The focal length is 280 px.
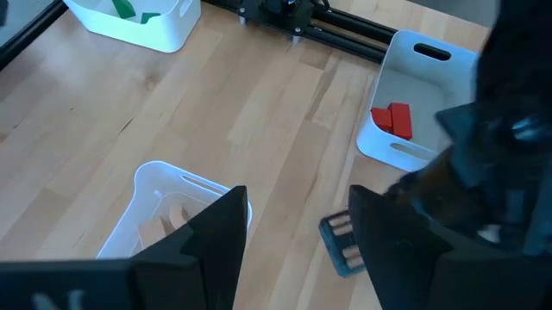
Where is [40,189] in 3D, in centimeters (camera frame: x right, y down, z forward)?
(-31.4, 4.9, 37.0)

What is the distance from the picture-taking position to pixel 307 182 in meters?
0.401

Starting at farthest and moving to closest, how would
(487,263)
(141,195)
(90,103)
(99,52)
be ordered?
(99,52)
(90,103)
(141,195)
(487,263)

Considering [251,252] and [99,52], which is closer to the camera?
[251,252]

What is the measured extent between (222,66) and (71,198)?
0.969ft

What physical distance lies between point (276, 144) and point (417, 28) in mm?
380

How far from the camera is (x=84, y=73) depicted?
450 millimetres

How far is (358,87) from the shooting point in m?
0.477

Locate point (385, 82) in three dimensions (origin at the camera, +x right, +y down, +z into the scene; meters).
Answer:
(0.188, -0.122, 0.477)

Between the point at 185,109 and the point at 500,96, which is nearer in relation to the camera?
the point at 500,96

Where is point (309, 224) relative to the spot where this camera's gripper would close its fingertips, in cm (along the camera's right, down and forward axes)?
(3.4, 7.7, 26.7)

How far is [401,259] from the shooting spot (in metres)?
0.074

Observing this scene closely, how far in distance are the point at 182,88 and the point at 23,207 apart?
0.869 ft

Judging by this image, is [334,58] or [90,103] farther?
[334,58]

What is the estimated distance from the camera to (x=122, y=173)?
38.7 cm

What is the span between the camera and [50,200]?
365 mm

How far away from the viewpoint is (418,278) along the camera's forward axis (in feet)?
0.220

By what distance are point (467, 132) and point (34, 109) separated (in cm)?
54.1

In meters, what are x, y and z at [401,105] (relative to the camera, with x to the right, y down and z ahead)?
(0.201, -0.077, 0.446)

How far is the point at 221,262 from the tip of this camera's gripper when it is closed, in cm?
4.7

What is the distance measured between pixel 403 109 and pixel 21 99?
23.23 inches

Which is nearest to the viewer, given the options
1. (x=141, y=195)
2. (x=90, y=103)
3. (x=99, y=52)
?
(x=141, y=195)

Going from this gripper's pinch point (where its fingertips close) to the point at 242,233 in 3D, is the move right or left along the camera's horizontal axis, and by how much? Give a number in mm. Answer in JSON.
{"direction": "left", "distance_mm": 22}

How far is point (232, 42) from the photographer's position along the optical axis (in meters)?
0.500

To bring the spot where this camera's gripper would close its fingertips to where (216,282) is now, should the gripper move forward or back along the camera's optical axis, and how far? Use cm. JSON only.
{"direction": "back", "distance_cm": 4.3}

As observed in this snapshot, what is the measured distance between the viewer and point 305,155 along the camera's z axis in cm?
41.9

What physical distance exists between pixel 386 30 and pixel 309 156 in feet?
0.959
